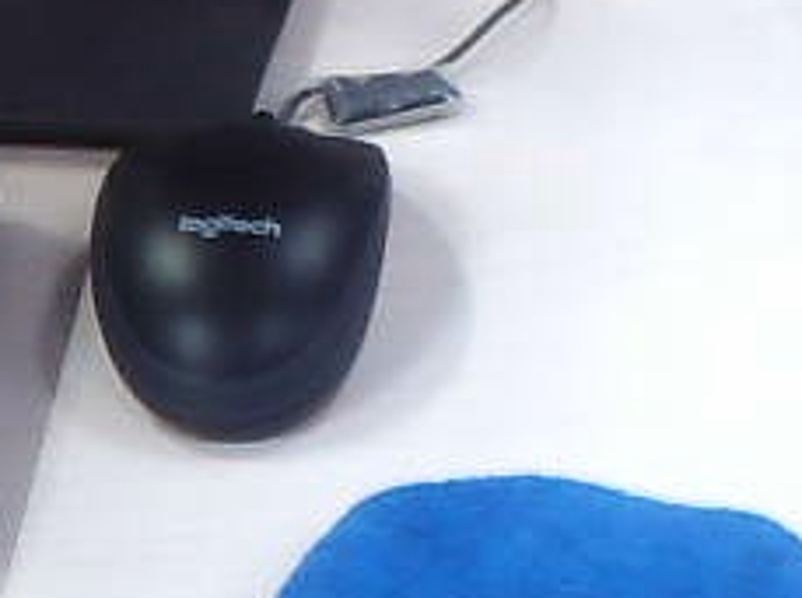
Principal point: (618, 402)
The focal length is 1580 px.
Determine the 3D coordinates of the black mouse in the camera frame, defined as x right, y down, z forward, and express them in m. (-0.079, -0.035, 0.324)
